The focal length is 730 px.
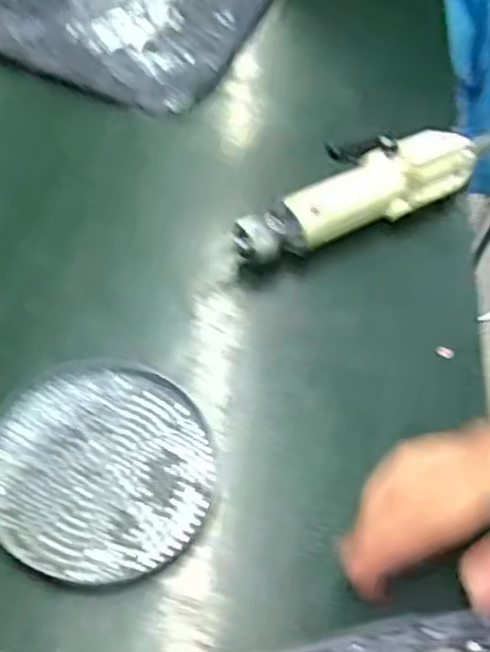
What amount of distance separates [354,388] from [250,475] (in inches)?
3.20

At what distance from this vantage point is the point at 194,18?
0.53m

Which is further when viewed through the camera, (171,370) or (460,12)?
(460,12)

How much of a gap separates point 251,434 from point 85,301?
129mm

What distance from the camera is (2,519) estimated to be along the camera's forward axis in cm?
36.5

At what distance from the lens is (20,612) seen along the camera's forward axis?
353 mm

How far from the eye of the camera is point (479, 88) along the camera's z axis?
834 mm

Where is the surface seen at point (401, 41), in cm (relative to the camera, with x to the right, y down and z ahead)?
(16.6, -30.0, 76.9)

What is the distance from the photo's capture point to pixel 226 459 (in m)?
0.39

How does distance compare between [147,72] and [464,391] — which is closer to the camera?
[464,391]

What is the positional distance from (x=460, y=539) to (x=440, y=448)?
0.05 meters

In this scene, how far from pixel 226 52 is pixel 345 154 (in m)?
0.13

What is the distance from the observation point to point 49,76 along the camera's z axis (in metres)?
0.52

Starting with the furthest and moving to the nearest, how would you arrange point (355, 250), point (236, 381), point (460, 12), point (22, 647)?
1. point (460, 12)
2. point (355, 250)
3. point (236, 381)
4. point (22, 647)

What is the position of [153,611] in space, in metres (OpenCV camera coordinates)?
(-0.043, 0.137, 0.353)

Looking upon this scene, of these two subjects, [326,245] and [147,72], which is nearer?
[326,245]

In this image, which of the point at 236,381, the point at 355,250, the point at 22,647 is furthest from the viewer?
the point at 355,250

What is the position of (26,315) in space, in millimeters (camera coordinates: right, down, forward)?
(-127, -6, 433)

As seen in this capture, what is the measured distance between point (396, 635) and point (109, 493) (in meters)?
0.16

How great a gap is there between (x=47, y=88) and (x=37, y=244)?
5.25 inches

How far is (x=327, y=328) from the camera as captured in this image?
17.35 inches

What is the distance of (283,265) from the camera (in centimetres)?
45.1

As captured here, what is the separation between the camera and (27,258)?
1.484 ft
